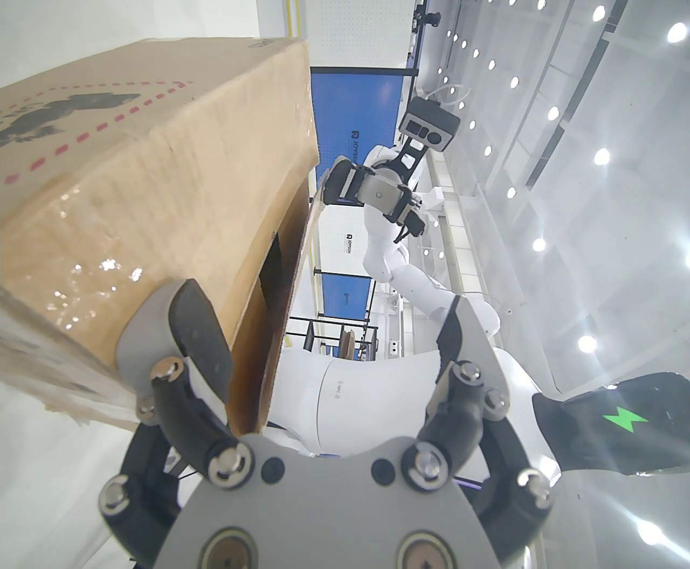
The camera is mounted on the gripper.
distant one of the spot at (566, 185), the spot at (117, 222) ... The spot at (566, 185).
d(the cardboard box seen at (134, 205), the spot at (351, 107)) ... 3.1 meters.
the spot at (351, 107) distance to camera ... 2.6 meters.
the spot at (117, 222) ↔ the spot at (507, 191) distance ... 7.0 meters.
